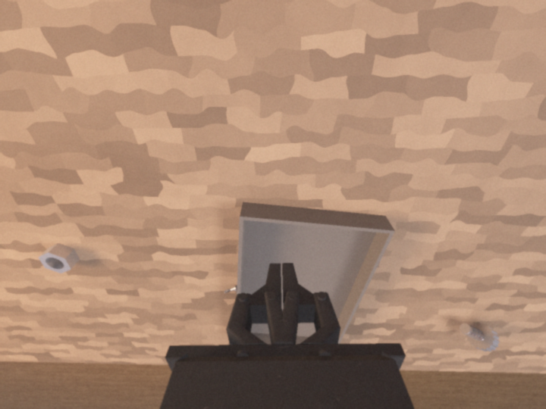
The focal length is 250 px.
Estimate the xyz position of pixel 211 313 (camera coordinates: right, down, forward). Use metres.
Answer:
(-0.097, 0.170, 0.385)

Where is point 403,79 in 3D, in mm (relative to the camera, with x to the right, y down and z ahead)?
(107, -102, 202)

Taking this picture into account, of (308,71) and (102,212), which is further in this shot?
(102,212)

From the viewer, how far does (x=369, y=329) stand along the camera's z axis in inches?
15.92

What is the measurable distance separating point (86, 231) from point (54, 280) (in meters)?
0.124

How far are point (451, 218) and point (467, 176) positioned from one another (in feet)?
0.175

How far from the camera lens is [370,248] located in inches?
11.71

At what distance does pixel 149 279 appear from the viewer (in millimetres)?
344

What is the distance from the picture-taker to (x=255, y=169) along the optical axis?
248mm

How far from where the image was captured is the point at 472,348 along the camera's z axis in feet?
1.414

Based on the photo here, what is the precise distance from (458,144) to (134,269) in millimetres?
400

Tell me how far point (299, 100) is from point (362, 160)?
85 millimetres

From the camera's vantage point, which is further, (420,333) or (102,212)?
(420,333)

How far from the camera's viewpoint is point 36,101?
215mm

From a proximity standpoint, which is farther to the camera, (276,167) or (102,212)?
(102,212)

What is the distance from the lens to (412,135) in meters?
0.226

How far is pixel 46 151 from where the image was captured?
0.789 ft

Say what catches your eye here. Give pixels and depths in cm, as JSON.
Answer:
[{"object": "tray", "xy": [312, 254], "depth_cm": 30.8}, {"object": "bolt", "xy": [231, 289], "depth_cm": 34.5}, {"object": "nut", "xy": [61, 254], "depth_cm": 30.0}]
